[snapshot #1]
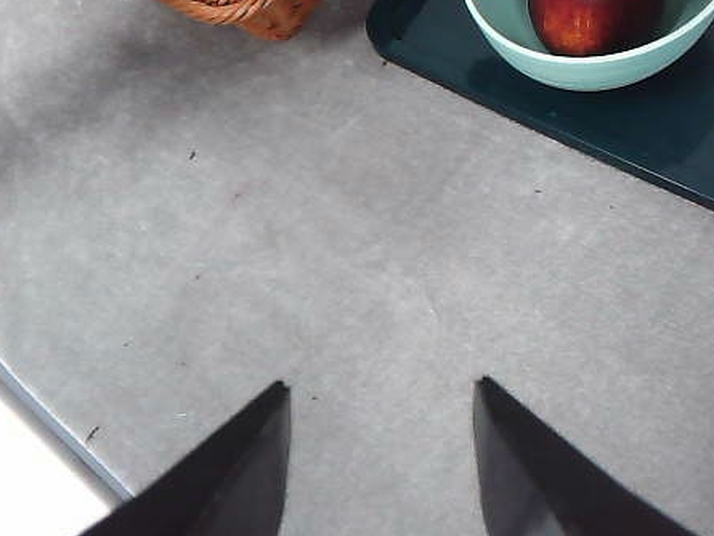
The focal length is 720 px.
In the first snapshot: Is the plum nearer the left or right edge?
Right
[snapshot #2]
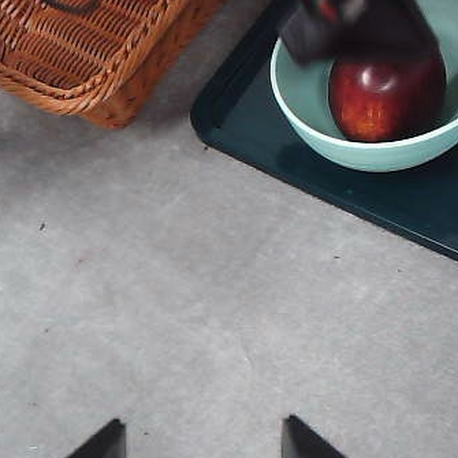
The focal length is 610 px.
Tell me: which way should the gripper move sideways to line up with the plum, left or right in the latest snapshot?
Right
